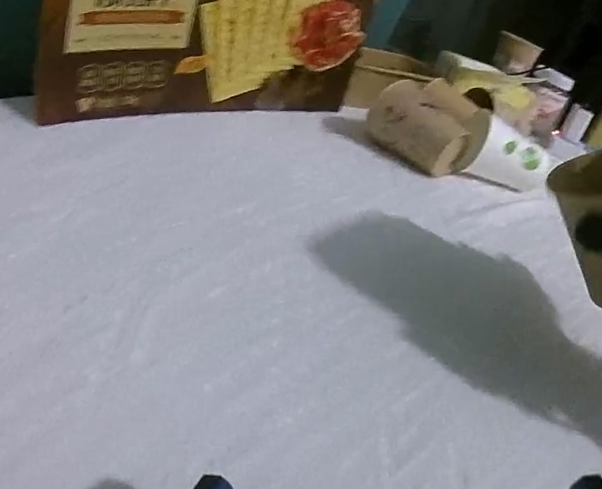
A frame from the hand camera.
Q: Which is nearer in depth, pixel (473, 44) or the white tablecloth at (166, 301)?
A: The white tablecloth at (166, 301), I think.
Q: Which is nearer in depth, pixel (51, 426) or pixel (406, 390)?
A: Pixel (51, 426), I think.
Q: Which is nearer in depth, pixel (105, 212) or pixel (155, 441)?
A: Pixel (155, 441), I think.
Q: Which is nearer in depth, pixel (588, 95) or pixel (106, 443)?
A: Pixel (106, 443), I think.
